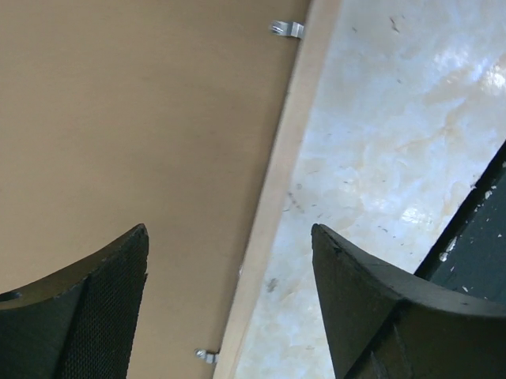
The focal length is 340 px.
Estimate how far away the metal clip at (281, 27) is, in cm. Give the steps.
True span ≈ 2.0 cm
Opposite edges: (269, 26), (302, 30)
Apparent span = √((302 − 269)² + (30 − 26)²) = 33 px
Depth = focal length × true span / apparent span = 340 × 2.0 / 33 = 20.6 cm
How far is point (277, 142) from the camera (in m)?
0.22
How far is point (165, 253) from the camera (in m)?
0.25
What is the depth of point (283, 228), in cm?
23.1
